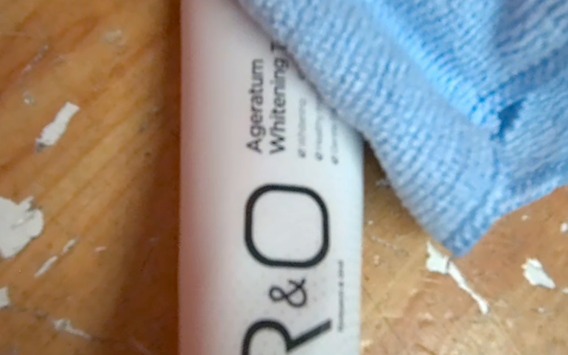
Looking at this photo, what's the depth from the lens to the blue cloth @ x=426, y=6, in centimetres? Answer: 9.7 centimetres
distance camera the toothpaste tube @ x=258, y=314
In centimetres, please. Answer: 8.1 centimetres
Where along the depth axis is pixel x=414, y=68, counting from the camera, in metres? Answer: 0.097 metres
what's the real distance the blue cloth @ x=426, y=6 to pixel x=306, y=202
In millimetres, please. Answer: 42 millimetres
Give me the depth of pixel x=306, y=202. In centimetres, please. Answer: 8.8 centimetres
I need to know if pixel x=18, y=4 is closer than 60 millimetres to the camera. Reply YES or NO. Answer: NO
